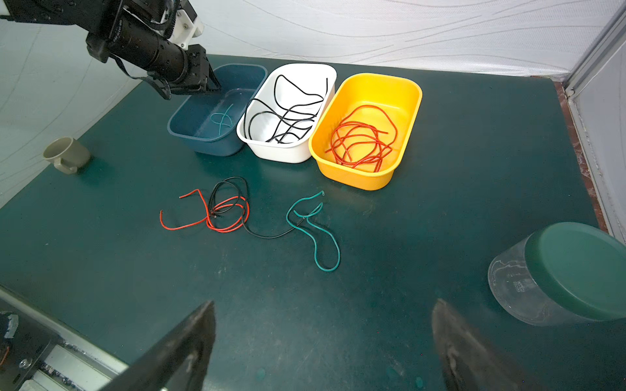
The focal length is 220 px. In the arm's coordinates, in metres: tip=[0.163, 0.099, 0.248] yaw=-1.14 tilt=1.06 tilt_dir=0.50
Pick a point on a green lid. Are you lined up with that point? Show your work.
Green lid: at (574, 257)
Going straight down, the gripper lands at: (344, 335)
Gap right in the picture ≈ 0.223 m
Gap up in the picture ≈ 0.050 m
Picture right, in the arm's axes = (cos(yaw), sin(yaw)) = (cos(-1.14), sin(-1.14)) = (0.418, -0.909)
Picture up, in the arm's axes = (-sin(yaw), cos(yaw)) = (0.909, 0.418)
Move = gap right * picture right + gap up * picture up = 0.223 * (0.418, -0.909) + 0.050 * (0.909, 0.418) = (0.139, -0.182) m
Goal = tip + move = (0.163, 0.099) + (0.139, -0.182) = (0.302, -0.083) m
Length of the move = sqrt(0.139^2 + (-0.182)^2) = 0.229 m
Lined up (within 0.02 m)? 0.229 >= 0.02, so no
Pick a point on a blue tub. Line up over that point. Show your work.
Blue tub: at (212, 139)
Going straight down, the gripper lands at: (344, 335)
Gap right in the picture ≈ -0.235 m
Gap up in the picture ≈ 0.304 m
Picture right, in the arm's axes = (cos(yaw), sin(yaw)) = (cos(-1.14), sin(-1.14)) = (0.418, -0.909)
Picture up, in the arm's axes = (-sin(yaw), cos(yaw)) = (0.909, 0.418)
Move = gap right * picture right + gap up * picture up = -0.235 * (0.418, -0.909) + 0.304 * (0.909, 0.418) = (0.178, 0.341) m
Goal = tip + move = (0.163, 0.099) + (0.178, 0.341) = (0.341, 0.440) m
Length of the move = sqrt(0.178^2 + 0.341^2) = 0.385 m
Lined up before moving (within 0.02 m)? 0.385 >= 0.02, so no
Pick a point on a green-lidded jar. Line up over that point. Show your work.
Green-lidded jar: at (557, 276)
Going straight down, the gripper lands at: (344, 335)
Gap right in the picture ≈ 0.201 m
Gap up in the picture ≈ 0.037 m
Picture right, in the arm's axes = (cos(yaw), sin(yaw)) = (cos(-1.14), sin(-1.14)) = (0.418, -0.909)
Picture up, in the arm's axes = (-sin(yaw), cos(yaw)) = (0.909, 0.418)
Move = gap right * picture right + gap up * picture up = 0.201 * (0.418, -0.909) + 0.037 * (0.909, 0.418) = (0.118, -0.167) m
Goal = tip + move = (0.163, 0.099) + (0.118, -0.167) = (0.281, -0.068) m
Length of the move = sqrt(0.118^2 + (-0.167)^2) = 0.204 m
Lined up before moving (within 0.02 m)? 0.204 >= 0.02, so no
